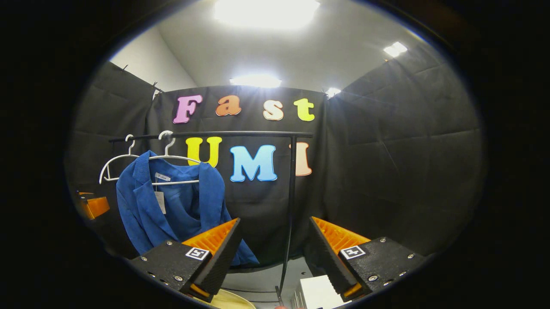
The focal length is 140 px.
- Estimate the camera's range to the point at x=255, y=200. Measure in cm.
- Approximately 95.2 cm.
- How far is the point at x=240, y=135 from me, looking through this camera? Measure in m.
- Looks like 0.367 m.
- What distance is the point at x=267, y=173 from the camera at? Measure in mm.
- Somewhere near 1013 mm.
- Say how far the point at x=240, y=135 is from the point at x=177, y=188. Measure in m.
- Around 0.294 m, point to point.
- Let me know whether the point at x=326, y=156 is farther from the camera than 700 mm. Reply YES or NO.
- YES
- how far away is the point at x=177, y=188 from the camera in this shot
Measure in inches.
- I'd say 14.1 in.
